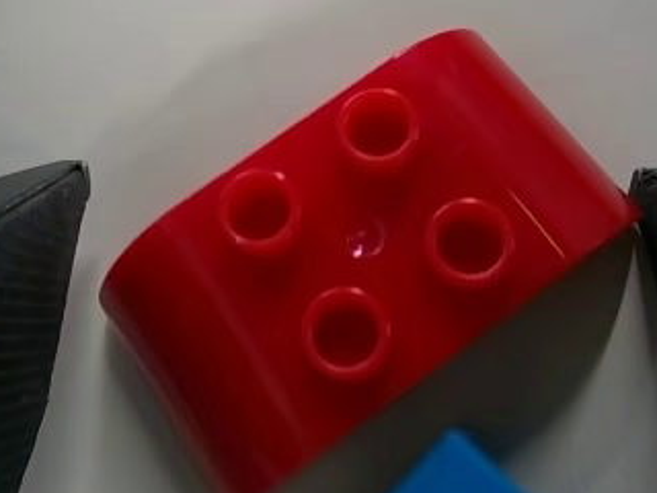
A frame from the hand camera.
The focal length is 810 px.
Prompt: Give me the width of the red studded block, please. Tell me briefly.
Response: Best guess: 3.1cm.

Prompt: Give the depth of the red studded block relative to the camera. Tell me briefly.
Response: Estimated at 8.9cm.

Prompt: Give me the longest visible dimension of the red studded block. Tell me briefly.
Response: Maybe 5.6cm.

